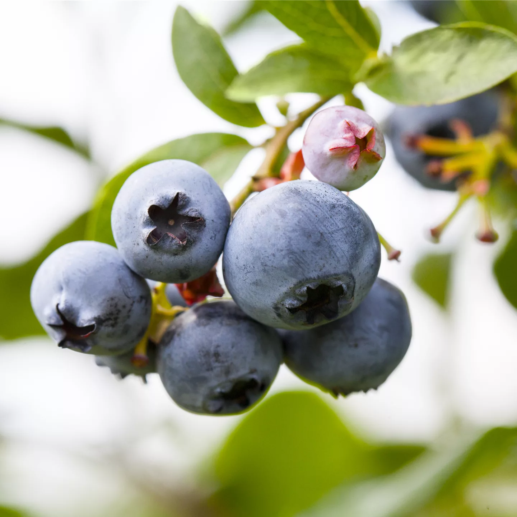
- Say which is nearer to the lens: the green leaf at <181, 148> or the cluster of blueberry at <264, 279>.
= cluster of blueberry
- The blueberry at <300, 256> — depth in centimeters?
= 8.5
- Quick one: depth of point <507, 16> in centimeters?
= 11.8
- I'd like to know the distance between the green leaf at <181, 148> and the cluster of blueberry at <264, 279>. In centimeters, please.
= 3.0
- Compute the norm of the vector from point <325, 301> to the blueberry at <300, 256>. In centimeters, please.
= 0.6
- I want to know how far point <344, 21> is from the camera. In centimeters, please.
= 10.6
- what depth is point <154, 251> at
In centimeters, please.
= 9.0
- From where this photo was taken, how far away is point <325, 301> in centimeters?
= 8.8
